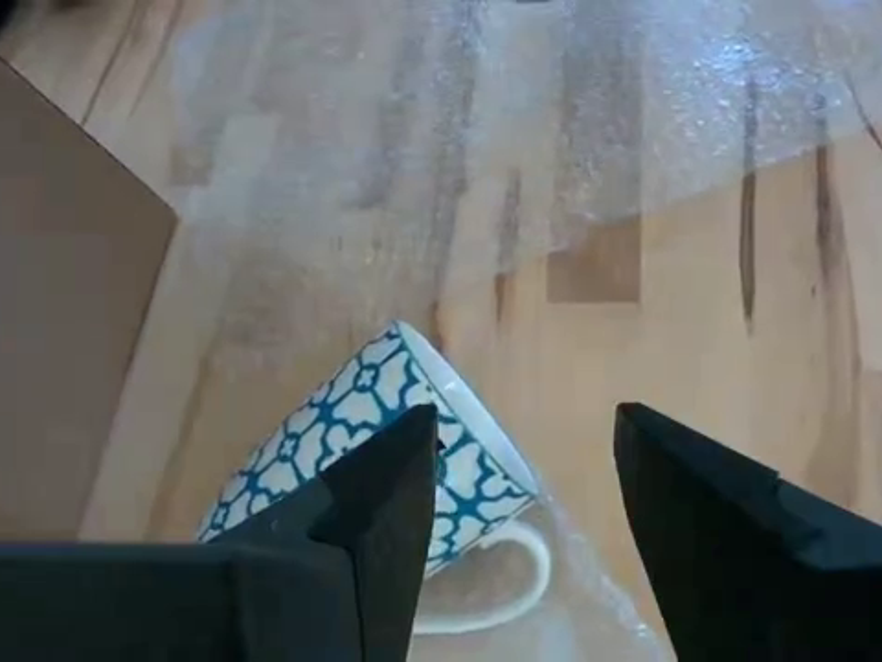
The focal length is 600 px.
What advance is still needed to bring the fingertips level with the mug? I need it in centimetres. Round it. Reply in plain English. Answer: I'd say 8cm.
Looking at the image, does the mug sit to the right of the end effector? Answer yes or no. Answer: No.
